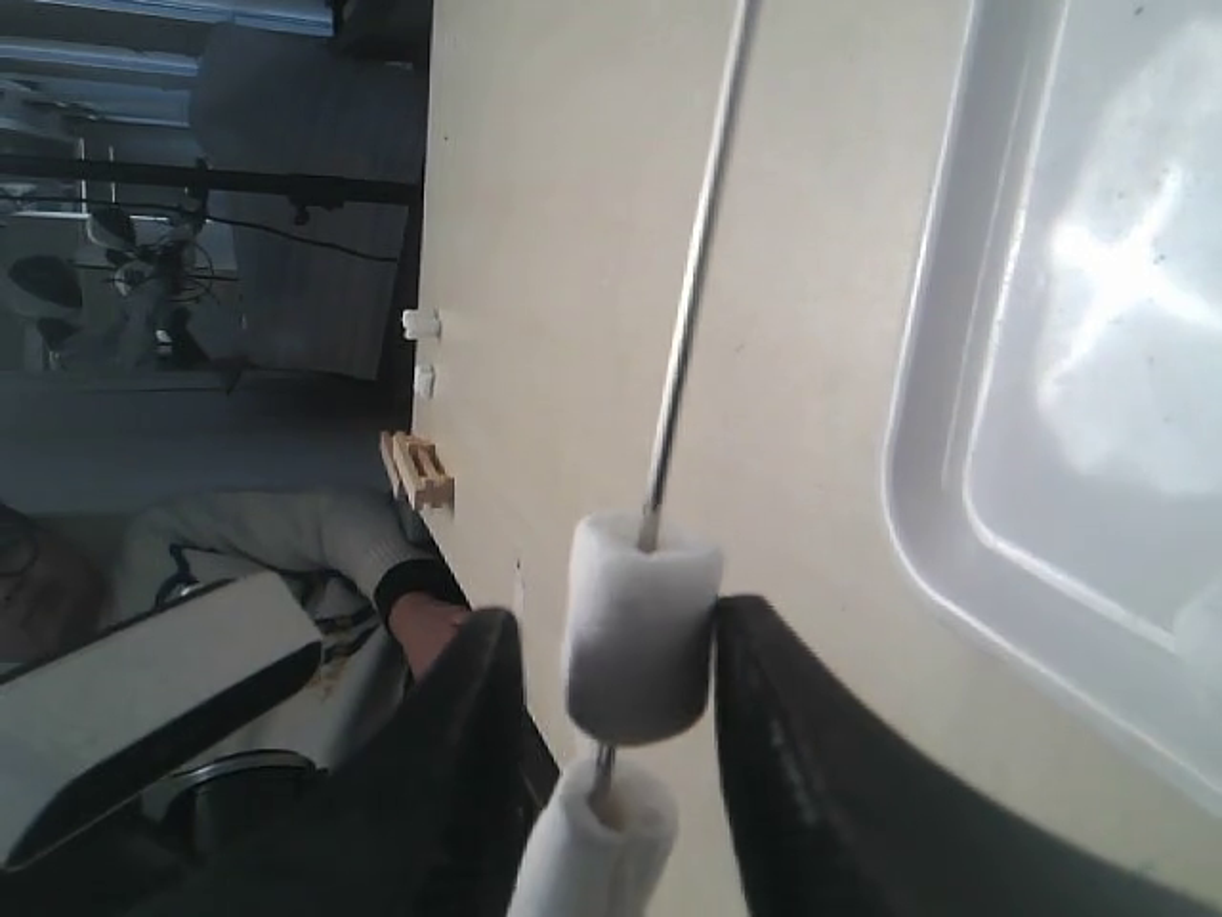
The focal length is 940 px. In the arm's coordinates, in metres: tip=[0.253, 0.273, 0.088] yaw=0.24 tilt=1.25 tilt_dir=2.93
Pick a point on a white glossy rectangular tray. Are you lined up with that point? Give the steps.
White glossy rectangular tray: at (1054, 453)
Going straight down, the gripper lands at: (620, 682)
Error right in the image ≈ -0.028 m, after correcting for the viewing angle (in raw pixels, the point is right of the landing spot)
Error up in the image ≈ 0.034 m
Image right, in the arm's axes = (cos(yaw), sin(yaw)) = (cos(0.24), sin(0.24)) = (0.971, 0.238)
Image up, in the arm's axes = (-sin(yaw), cos(yaw)) = (-0.238, 0.971)
Move = error right × image right + error up × image up = -0.028 × (0.971, 0.238) + 0.034 × (-0.238, 0.971) = (-0.035, 0.026) m
Target = tip + move = (0.253, 0.273) + (-0.035, 0.026) = (0.218, 0.299) m
Distance to move = √((-0.035)² + 0.026²) = 0.044 m
Lined up (within 0.02 m)? 0.044 ≥ 0.02, so no
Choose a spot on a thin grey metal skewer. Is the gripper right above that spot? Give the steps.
Thin grey metal skewer: at (732, 90)
Going straight down, the gripper lands at: (620, 682)
Error right in the image ≈ -0.159 m, after correcting for the viewing angle (in raw pixels, the point is right of the landing spot)
Error up in the image ≈ 0.157 m
Image right, in the arm's axes = (cos(yaw), sin(yaw)) = (cos(0.24), sin(0.24)) = (0.971, 0.238)
Image up, in the arm's axes = (-sin(yaw), cos(yaw)) = (-0.238, 0.971)
Move = error right × image right + error up × image up = -0.159 × (0.971, 0.238) + 0.157 × (-0.238, 0.971) = (-0.192, 0.115) m
Target = tip + move = (0.253, 0.273) + (-0.192, 0.115) = (0.061, 0.388) m
Distance to move = √((-0.192)² + 0.115²) = 0.224 m
Lined up (within 0.02 m)? 0.224 ≥ 0.02, so no
